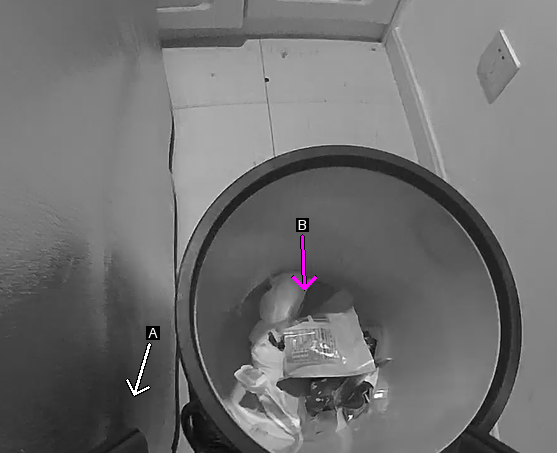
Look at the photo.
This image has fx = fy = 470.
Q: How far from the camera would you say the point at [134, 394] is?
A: Around 44.5 cm
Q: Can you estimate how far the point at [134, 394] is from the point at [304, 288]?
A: Around 22.0 cm
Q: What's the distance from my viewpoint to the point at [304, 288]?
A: Around 52.6 cm
